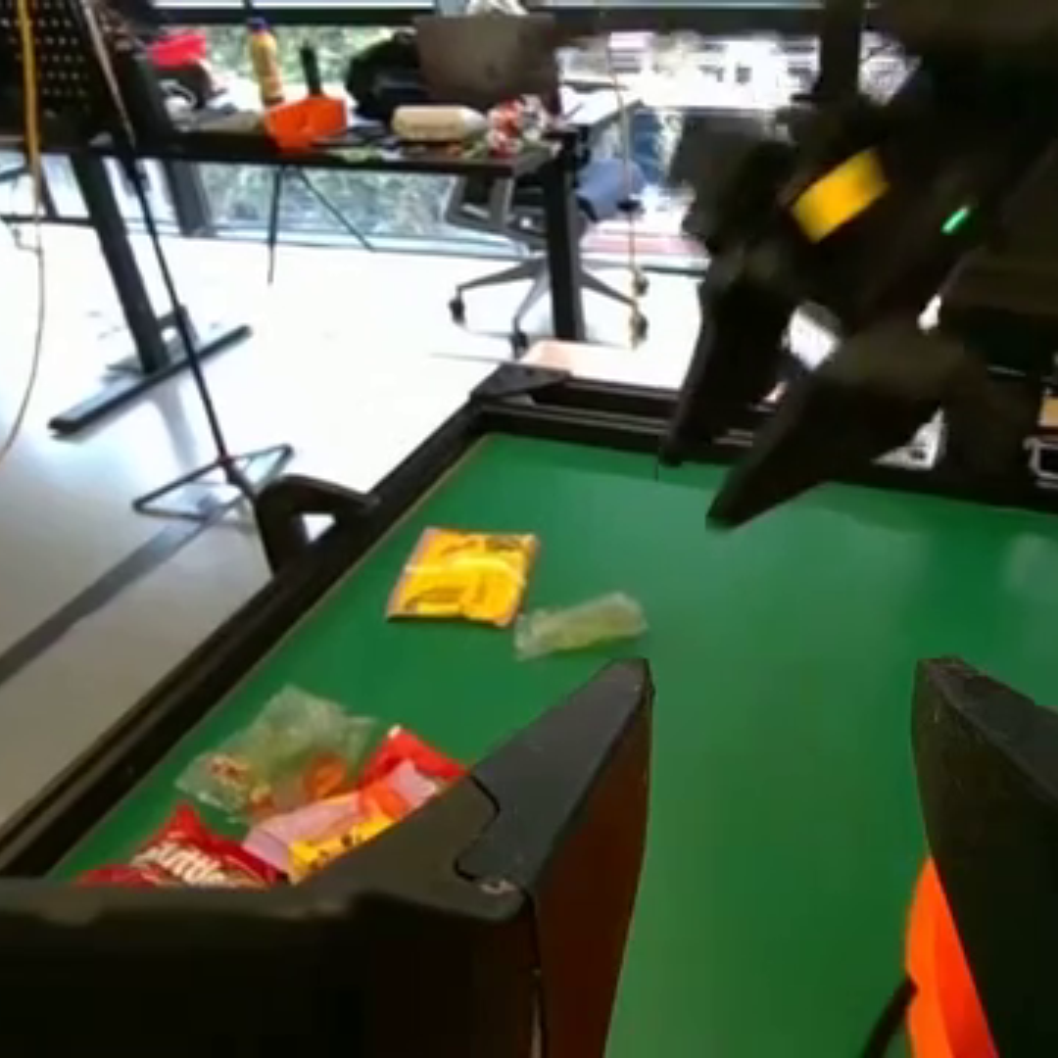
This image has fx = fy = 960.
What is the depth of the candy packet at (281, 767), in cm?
41.1
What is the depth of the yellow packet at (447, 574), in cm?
57.8
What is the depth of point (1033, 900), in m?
0.076
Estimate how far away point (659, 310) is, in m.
3.118
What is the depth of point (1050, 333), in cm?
53.7
